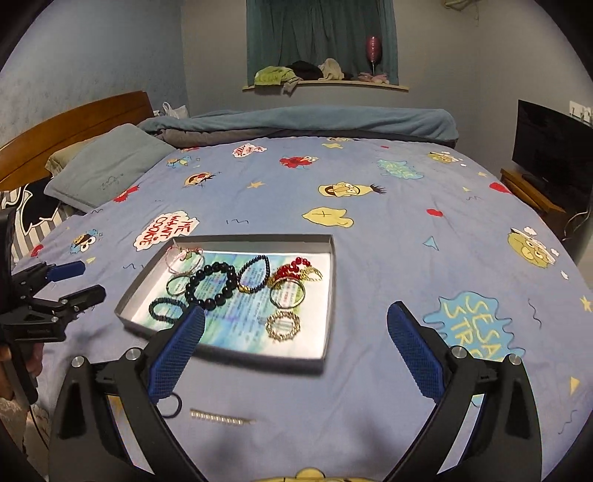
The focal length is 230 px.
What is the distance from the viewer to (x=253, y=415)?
0.545ft

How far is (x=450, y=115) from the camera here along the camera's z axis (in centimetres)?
82.6

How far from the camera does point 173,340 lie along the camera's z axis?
77mm

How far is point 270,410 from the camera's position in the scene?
170 millimetres

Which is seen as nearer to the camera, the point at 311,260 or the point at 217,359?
the point at 217,359

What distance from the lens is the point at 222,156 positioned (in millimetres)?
881

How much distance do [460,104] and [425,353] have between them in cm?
263.0

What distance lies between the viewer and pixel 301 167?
0.696 m

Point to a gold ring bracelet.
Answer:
(282,324)

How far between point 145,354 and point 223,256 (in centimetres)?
31.5

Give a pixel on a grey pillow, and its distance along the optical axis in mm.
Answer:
(108,167), 730 mm

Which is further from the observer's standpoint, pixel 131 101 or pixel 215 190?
pixel 131 101

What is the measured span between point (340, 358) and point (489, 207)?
20.71 inches

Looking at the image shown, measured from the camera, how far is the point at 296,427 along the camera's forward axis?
15.4cm

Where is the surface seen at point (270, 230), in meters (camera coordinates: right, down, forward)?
(-0.044, -0.024, 0.418)

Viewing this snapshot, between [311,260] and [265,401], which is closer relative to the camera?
[265,401]

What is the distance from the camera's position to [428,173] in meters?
0.586

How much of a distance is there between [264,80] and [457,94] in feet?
6.354

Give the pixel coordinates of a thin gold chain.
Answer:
[222,419]

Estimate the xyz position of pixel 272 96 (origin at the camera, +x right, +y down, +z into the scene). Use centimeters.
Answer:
(-20.8, -143.7, 190.6)

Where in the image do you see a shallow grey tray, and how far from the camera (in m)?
[331,297], 0.259 m

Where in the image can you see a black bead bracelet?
(211, 284)
